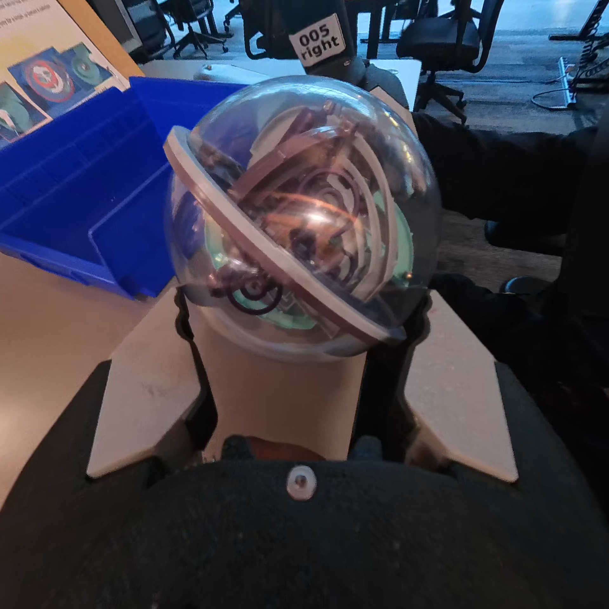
Of the blue bin at (82,197) and the beige table at (49,329), is the latter farther from the camera? True or false?
false
The beige table at (49,329) is how far from the blue bin at (82,197)?
7.6 inches
Determine whether the spot at (55,365) or the spot at (58,279) is closer to the camera.
the spot at (55,365)
